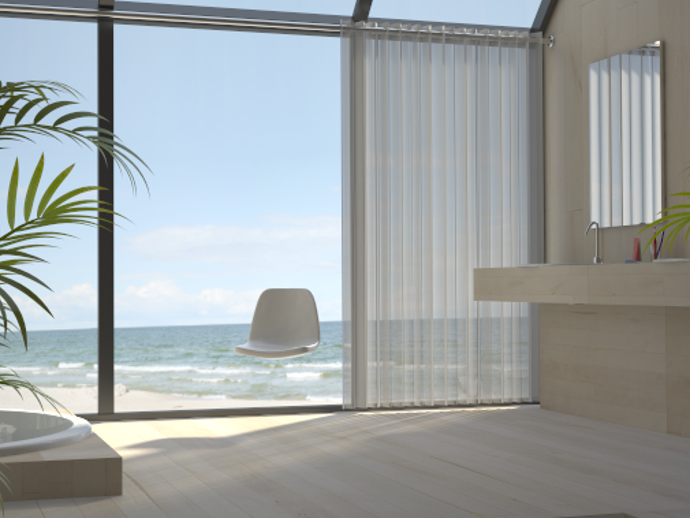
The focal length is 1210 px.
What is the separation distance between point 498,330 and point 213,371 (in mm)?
10248

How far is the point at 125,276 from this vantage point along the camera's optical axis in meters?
16.3

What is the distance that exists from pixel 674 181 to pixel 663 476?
1851mm

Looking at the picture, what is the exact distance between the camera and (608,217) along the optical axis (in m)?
6.25

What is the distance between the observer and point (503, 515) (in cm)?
362

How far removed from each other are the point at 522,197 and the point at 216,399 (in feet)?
34.1

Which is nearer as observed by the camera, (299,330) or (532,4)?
(299,330)

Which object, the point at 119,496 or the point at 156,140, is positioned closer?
the point at 119,496

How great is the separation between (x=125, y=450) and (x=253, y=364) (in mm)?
11597

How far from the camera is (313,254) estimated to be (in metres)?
16.8

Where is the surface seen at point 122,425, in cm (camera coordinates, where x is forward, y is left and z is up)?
(593, 110, -82)

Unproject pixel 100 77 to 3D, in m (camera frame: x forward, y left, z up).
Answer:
(6.15, 1.25, 0.93)

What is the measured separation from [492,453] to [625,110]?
2083mm

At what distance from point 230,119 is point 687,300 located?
40.8 feet

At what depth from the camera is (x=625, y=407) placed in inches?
232

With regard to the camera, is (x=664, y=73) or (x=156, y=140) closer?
(x=664, y=73)

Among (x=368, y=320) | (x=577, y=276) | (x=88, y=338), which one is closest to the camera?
(x=577, y=276)

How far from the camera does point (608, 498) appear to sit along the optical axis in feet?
12.8

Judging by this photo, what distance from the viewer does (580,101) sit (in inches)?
259

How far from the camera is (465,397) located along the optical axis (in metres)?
6.64

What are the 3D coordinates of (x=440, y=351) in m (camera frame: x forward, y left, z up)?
(6.61, -0.52, -0.51)

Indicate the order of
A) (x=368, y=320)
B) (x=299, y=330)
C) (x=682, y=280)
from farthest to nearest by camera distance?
(x=368, y=320) → (x=299, y=330) → (x=682, y=280)

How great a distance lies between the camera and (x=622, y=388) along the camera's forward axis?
5.92 meters
